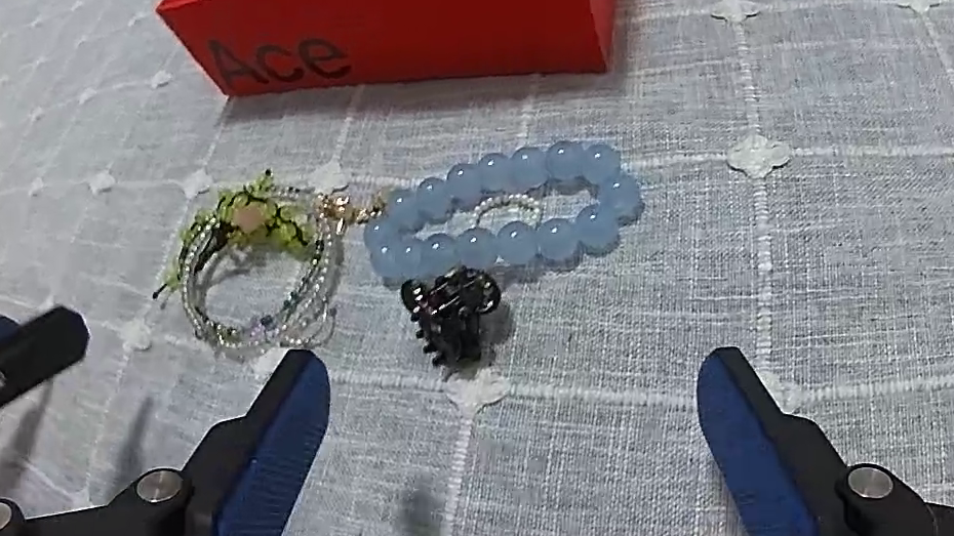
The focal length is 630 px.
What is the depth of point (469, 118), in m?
0.22
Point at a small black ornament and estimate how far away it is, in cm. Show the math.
Pixel: (447, 312)
Endpoints: (445, 275), (469, 362)
Apparent size = sqrt((469 - 445)^2 + (362 - 275)^2) = 90 px
Physical size: about 2.4 cm
Distance = focal length * physical size / apparent size = 630 * 2.4 / 90 = 16.8 cm
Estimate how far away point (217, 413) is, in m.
0.18
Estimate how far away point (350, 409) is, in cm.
16.7
